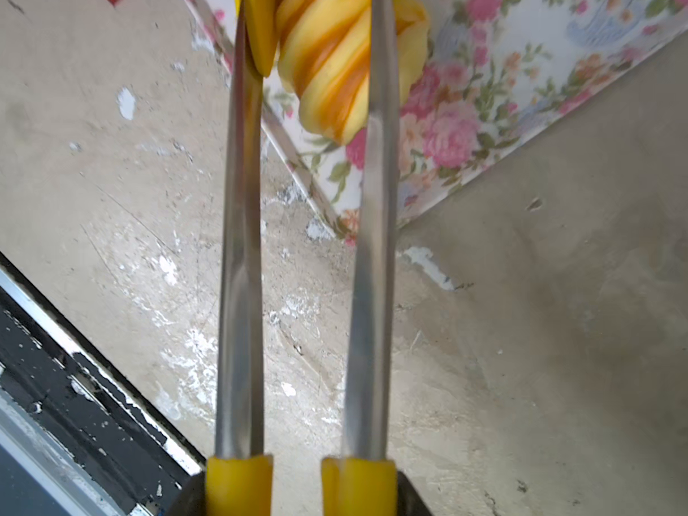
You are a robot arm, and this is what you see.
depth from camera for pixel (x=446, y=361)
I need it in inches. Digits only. 9.6
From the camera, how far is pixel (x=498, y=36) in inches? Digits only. 9.3
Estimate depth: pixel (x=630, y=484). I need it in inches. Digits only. 9.9
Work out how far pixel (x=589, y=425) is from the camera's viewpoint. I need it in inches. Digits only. 9.8
